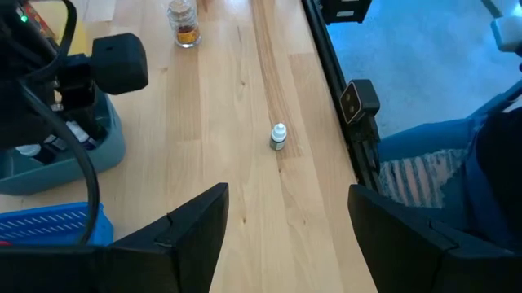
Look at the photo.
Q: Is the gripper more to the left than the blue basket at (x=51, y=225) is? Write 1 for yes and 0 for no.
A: 0
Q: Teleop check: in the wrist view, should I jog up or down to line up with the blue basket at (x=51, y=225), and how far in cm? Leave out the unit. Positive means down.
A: 10.8
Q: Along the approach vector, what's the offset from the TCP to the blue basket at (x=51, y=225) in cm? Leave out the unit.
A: 12.6
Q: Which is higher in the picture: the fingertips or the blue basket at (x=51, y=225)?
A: the fingertips
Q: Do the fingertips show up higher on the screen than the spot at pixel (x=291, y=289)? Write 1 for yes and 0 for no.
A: 1
